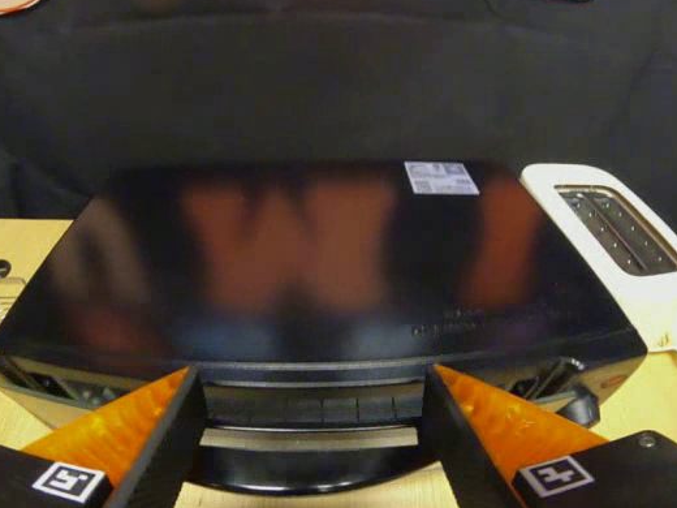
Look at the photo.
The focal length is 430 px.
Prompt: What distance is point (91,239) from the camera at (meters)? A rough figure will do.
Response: Depth: 0.22 m.

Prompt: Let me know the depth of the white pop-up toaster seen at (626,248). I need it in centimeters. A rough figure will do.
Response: Maybe 28 cm.

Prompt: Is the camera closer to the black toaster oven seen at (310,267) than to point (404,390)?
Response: no

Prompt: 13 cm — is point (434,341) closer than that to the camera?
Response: no

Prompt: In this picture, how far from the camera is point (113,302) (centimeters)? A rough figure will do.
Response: 18 cm, roughly.

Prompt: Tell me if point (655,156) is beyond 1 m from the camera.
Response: no

